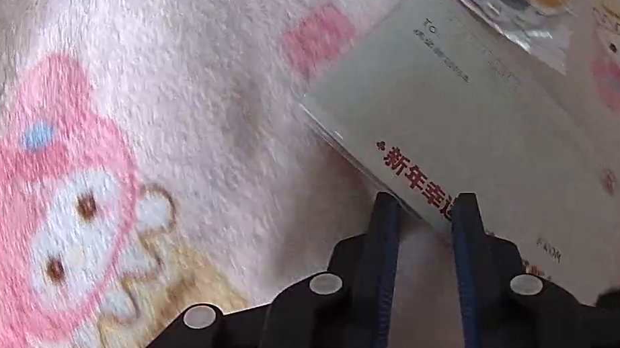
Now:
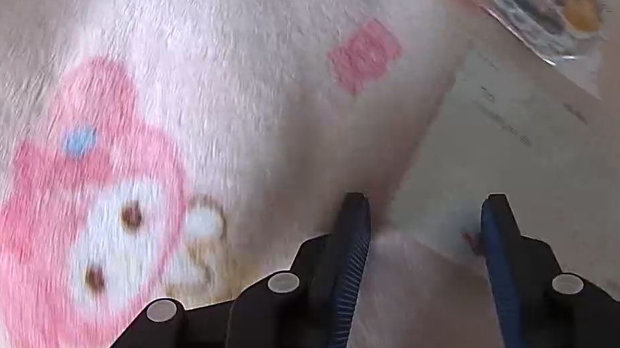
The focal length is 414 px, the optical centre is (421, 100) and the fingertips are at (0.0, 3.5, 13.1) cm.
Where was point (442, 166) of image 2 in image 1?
[398, 148]
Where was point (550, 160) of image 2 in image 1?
[515, 140]
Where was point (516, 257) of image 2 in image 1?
[477, 255]
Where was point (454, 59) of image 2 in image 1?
[410, 39]
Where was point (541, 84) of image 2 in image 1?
[504, 62]
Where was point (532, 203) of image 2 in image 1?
[496, 187]
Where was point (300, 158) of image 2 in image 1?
[248, 142]
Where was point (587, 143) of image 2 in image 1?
[555, 122]
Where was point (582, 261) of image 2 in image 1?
[554, 245]
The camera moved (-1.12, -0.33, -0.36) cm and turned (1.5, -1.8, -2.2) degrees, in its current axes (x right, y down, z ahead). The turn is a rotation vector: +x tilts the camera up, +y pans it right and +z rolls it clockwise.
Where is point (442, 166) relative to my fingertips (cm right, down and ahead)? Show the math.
In image 1: (398, 148)
Lens distortion: small
Without the rotation = (398, 148) rotated by (-1.5, 1.8, 2.2) degrees = (409, 158)
Parallax in x = 409 - 442 = -33 px
Pixels from centre = 409 - 421 = -12 px
Depth = (focal length * move right - pixels from centre * move ahead) / parallax = (414 * (-1.12) - (-12) * (-0.36)) / (-33) = (-463.68 - 4.32) / (-33) = -468 / (-33) = 14.2 cm
Right of the camera = (x - centre x) * depth / focal length = (442 - 421) * 14.2 / 414 = 0.7 cm
Down from the camera = (y - centre y) * depth / focal length = (166 - 100) * 14.2 / 414 = 2.3 cm
From the fingertips = (right, down, depth) - fingertips = (0.7, 2.3, 14.2) - (0.0, 3.5, 13.1) = (0.7, -1.2, 1.1) cm
Would closing now pinch that exact spot? maybe
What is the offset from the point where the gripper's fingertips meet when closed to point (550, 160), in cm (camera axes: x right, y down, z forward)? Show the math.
In image 1: (515, 140)
Lens distortion: too large to triangulate
Estimated depth ≈ 15.8 cm
Right of the camera ≈ 5.1 cm
Down from the camera ≈ 2.4 cm
From the fingertips = (right, down, depth) - fingertips = (5.1, 2.4, 15.8) - (0.0, 3.5, 13.1) = (5.1, -1.1, 2.7) cm
Would closing now pinch that exact spot? no
